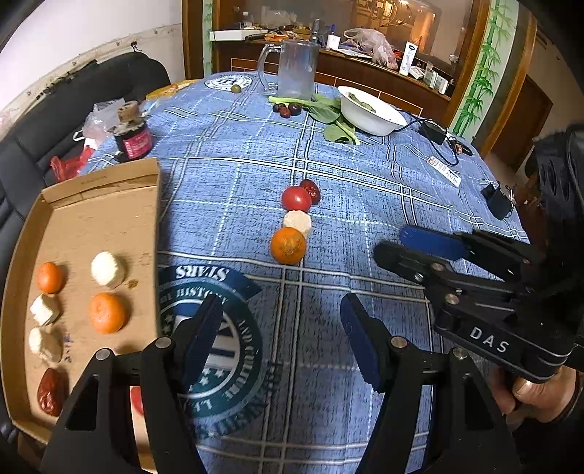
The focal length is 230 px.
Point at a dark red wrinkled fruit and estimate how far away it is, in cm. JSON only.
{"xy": [309, 185], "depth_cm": 24.6}
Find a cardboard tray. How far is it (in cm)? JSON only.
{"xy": [124, 188], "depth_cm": 23.3}
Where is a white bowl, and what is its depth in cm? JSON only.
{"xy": [380, 124], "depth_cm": 33.9}
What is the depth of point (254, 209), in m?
0.243
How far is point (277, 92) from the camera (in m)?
0.414
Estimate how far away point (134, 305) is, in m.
0.161
